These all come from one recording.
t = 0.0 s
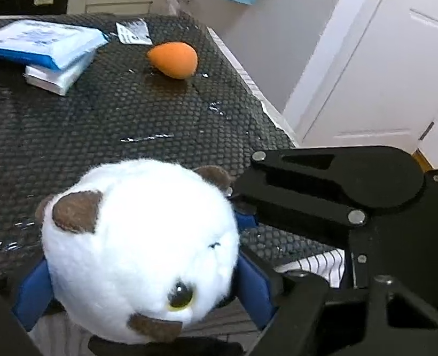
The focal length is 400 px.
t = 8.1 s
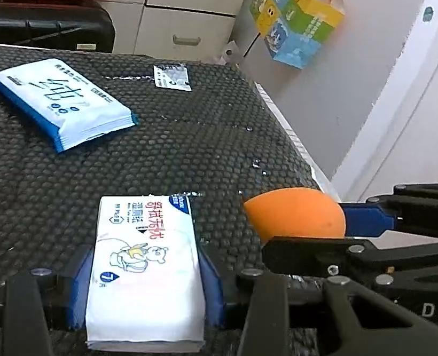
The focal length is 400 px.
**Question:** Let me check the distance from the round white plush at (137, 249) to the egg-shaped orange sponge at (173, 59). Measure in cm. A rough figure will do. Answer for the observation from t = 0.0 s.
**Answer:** 33 centimeters.

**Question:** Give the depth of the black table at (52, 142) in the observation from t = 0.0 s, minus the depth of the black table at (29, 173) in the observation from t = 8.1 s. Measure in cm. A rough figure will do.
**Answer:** 5 centimeters.

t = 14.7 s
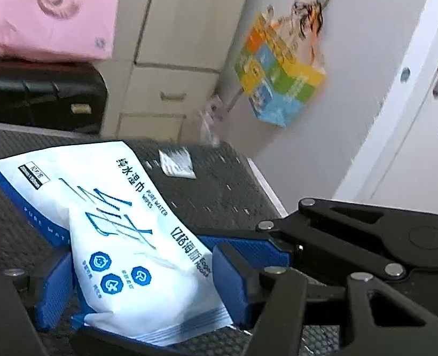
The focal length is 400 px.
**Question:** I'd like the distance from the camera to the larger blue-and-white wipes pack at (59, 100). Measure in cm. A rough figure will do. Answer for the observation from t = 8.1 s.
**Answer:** 31 centimeters.

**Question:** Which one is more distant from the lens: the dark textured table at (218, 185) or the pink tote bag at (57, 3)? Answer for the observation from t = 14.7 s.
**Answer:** The pink tote bag.

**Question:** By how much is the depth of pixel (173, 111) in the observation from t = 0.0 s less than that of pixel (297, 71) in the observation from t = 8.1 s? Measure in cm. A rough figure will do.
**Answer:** 67 centimeters.

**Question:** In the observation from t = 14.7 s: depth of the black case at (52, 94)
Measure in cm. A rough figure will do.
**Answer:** 87 centimeters.

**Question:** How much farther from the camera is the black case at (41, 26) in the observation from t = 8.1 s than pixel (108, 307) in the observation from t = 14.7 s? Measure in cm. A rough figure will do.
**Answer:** 65 centimeters.

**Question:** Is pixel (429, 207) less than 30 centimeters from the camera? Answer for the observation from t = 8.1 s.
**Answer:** Yep.

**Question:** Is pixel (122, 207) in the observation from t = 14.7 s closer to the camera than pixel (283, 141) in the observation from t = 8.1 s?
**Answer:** Yep.

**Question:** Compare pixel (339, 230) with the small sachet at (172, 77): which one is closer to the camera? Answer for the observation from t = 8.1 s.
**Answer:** Pixel (339, 230).

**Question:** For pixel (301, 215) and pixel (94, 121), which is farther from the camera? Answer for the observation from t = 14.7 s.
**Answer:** Pixel (94, 121).

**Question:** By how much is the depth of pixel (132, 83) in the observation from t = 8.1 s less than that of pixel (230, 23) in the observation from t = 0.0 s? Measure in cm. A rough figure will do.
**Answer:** 75 centimeters.

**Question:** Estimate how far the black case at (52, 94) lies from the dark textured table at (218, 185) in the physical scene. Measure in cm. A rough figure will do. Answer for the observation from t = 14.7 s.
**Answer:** 58 centimeters.

